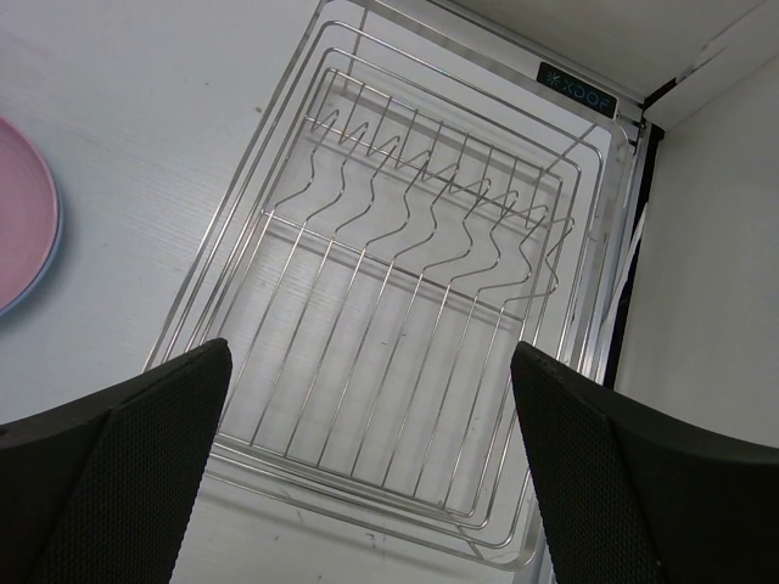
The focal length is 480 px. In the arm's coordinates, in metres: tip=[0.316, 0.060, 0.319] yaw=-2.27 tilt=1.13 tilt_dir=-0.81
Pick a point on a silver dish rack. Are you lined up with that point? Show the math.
Silver dish rack: at (415, 219)
Where the gripper would land if lowered straight down: (307, 388)
Gap right in the picture ≈ 0.102 m
Gap up in the picture ≈ 0.173 m
Picture right, in the arm's axes = (cos(yaw), sin(yaw)) = (cos(-2.27), sin(-2.27)) = (-0.644, -0.765)
Picture up, in the arm's axes = (-sin(yaw), cos(yaw)) = (0.765, -0.644)
Move = gap right · picture right + gap up · picture up = 0.102 · (-0.644, -0.765) + 0.173 · (0.765, -0.644) = (0.067, -0.189) m
Target = tip + move = (0.316, 0.060) + (0.067, -0.189) = (0.383, -0.129) m
Distance to move = √(0.067² + (-0.189)²) = 0.201 m
Lined up (within 0.02 m)? 0.201 ≥ 0.02, so no
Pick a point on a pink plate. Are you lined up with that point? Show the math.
Pink plate: at (28, 194)
Where the gripper would land if lowered straight down: (307, 388)
Gap right in the picture ≈ -0.249 m
Gap up in the picture ≈ 0.161 m
Picture right, in the arm's axes = (cos(yaw), sin(yaw)) = (cos(-2.27), sin(-2.27)) = (-0.644, -0.765)
Picture up, in the arm's axes = (-sin(yaw), cos(yaw)) = (0.765, -0.644)
Move = gap right · picture right + gap up · picture up = -0.249 · (-0.644, -0.765) + 0.161 · (0.765, -0.644) = (0.284, 0.087) m
Target = tip + move = (0.316, 0.060) + (0.284, 0.087) = (0.600, 0.147) m
Distance to move = √(0.284² + 0.087²) = 0.297 m
Lined up (within 0.02 m)? 0.297 ≥ 0.02, so no
